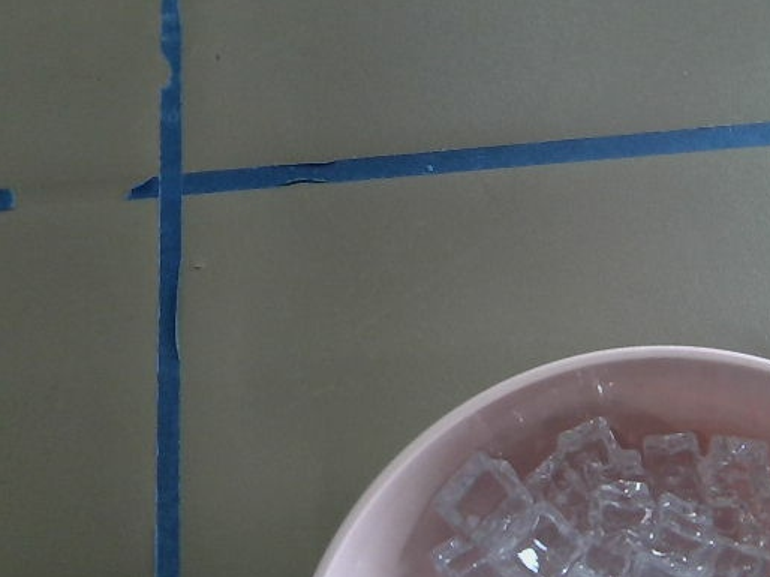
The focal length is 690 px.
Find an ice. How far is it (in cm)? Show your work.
Pixel: (483, 496)
Endpoints: (456, 528), (512, 469)
Size in the image = sqrt((512 - 456)^2 + (528 - 469)^2) = 81 px
Actual size ≈ 2.8 cm
Distance from the camera = focal length * actual size / size in the image = 690 * 2.8 / 81 = 23.9 cm
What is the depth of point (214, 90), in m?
0.311
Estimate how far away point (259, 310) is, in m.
0.296
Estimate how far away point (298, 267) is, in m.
0.298
